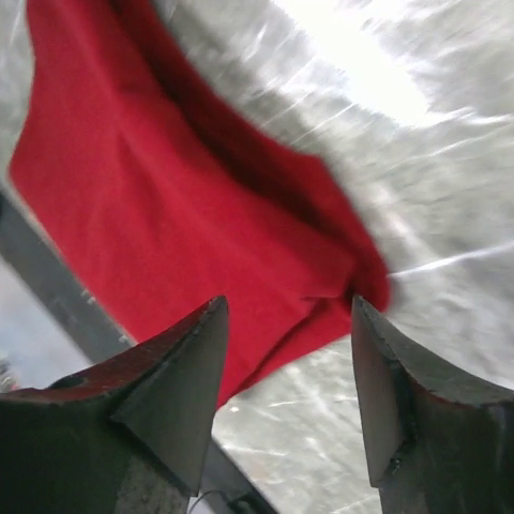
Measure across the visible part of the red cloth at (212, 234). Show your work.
True size ≈ 25.3 cm
Edges: (35, 70), (327, 341)
Size in pixels = √((327 − 35)² + (341 − 70)²) = 398 px
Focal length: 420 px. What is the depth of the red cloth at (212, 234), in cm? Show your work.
Depth = focal length × true size ÷ size in pixels = 420 × 25.3 ÷ 398 = 26.7 cm
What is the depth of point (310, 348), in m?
0.249
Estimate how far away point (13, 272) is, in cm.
52.9
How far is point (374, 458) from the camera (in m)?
0.101
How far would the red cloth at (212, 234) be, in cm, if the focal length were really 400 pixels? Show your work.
Depth = focal length × true size ÷ size in pixels = 400 × 25.3 ÷ 398 = 25.4 cm
